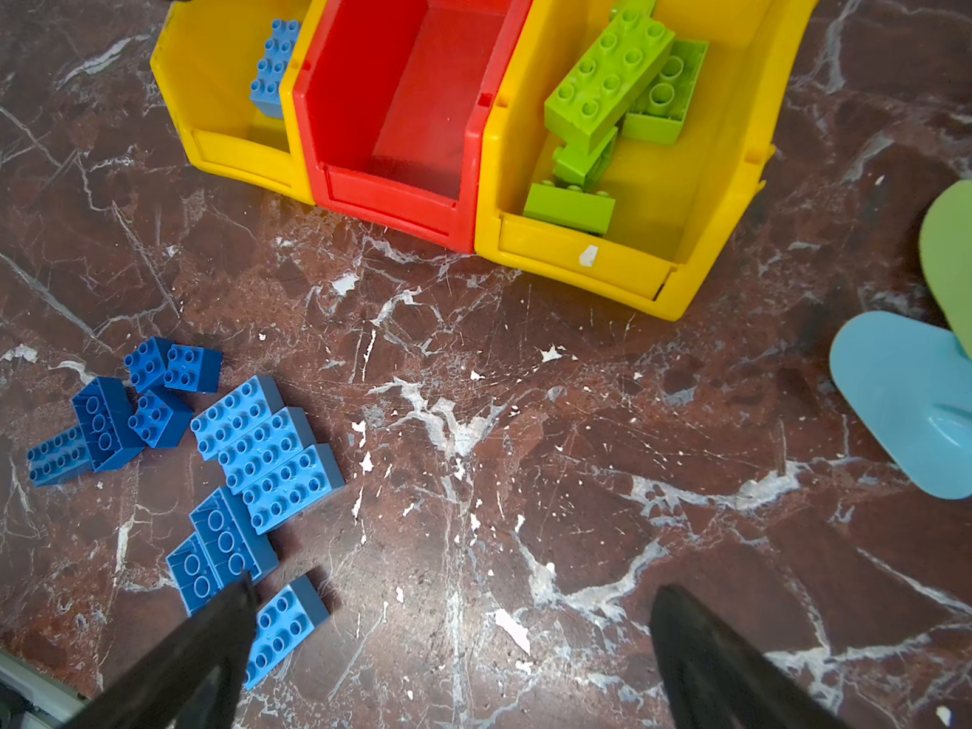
1. Which of the lime green lego located at (654, 123) or the light blue lego located at (253, 401) would a right-to-left scan of the image pass over second?
The light blue lego.
2. If you packed items into a bag while scanning the picture left to right, would the light blue lego located at (253, 401) go in after the lime green lego located at (654, 123)?
No.
3. To crop the lime green lego located at (654, 123) out of the photo while keeping the light blue lego located at (253, 401), which edge should you trim from: top or bottom?
Top.
